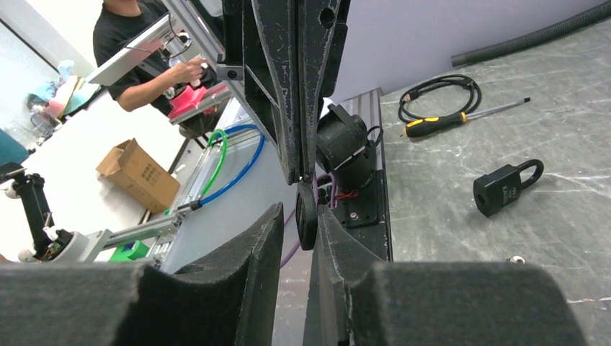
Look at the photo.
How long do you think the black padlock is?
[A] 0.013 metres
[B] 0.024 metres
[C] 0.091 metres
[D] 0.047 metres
[C] 0.091 metres

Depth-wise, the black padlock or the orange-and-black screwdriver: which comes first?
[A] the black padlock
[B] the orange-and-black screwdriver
[A] the black padlock

